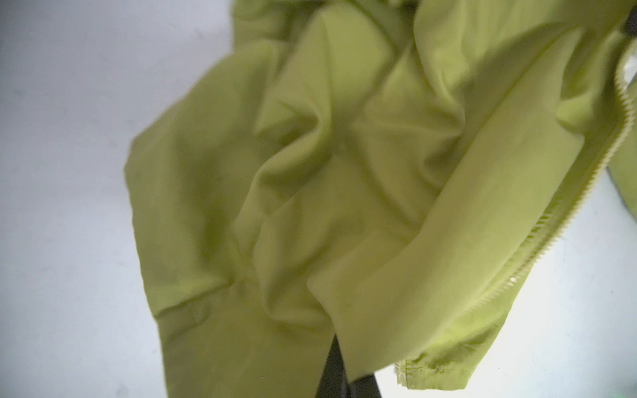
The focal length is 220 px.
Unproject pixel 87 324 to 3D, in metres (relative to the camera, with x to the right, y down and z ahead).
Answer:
(-0.193, 0.078, 0.170)

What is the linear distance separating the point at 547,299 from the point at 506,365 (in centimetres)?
8.8

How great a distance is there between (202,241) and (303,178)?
3.29 inches

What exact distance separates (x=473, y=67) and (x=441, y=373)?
0.874ft

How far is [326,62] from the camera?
15.0 cm

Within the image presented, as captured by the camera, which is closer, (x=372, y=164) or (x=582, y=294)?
(x=372, y=164)

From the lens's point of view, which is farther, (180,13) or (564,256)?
(564,256)

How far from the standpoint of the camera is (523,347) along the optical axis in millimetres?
266

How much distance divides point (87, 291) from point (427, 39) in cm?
29.8

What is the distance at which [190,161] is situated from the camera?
5.95 inches

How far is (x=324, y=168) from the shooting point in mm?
170

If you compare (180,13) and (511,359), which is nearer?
(180,13)

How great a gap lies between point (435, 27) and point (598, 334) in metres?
0.415

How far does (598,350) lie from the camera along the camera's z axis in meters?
0.299

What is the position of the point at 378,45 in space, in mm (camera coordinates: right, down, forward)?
(27, -111, 156)

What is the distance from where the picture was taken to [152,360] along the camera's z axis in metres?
0.184

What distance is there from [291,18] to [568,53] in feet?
0.633

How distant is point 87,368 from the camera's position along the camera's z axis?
17.3cm

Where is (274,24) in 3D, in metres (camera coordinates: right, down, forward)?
(-0.048, -0.132, 0.165)

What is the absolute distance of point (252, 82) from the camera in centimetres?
15.3

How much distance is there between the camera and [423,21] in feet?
0.478
